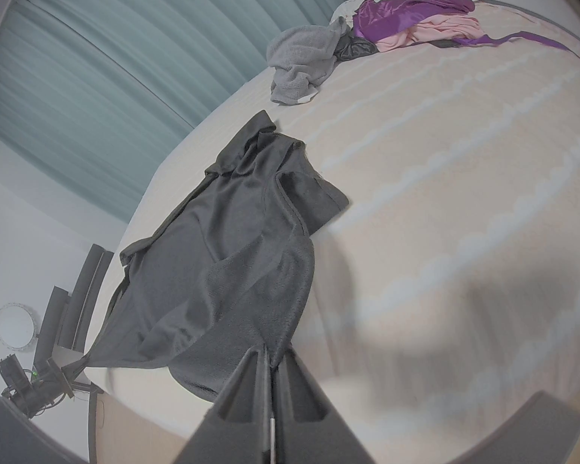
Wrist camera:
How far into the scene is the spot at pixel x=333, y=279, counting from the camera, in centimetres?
I'd estimate 14.2 centimetres.

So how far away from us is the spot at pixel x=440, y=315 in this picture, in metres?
Around 0.094 metres.

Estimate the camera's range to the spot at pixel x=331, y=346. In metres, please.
Around 0.117 metres.

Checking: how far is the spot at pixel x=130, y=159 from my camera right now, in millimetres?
Around 1439 millimetres.

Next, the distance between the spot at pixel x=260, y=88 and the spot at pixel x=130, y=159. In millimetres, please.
Around 1635 millimetres.

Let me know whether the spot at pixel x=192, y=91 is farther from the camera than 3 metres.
No

